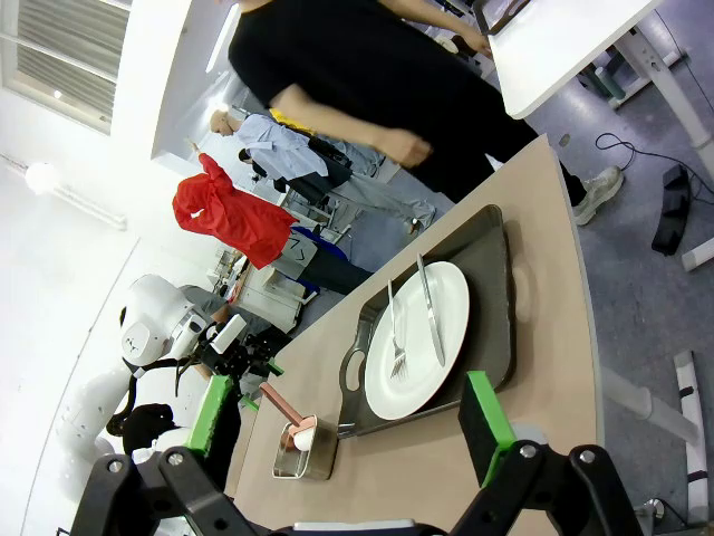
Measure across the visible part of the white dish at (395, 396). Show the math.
True span: about 25.4 cm
Edges: (379, 416), (454, 266)
Apparent span = sqrt((454 - 379)^2 + (416 - 266)^2) = 168 px
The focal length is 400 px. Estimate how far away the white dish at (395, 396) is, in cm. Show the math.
Distance = focal length * true span / apparent span = 400 * 25.4 / 168 = 60.5 cm
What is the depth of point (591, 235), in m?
1.44
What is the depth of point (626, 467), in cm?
91.0
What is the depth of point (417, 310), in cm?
64.6
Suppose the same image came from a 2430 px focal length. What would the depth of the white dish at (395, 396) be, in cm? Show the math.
Distance = focal length * true span / apparent span = 2430 * 25.4 / 168 = 367.4 cm
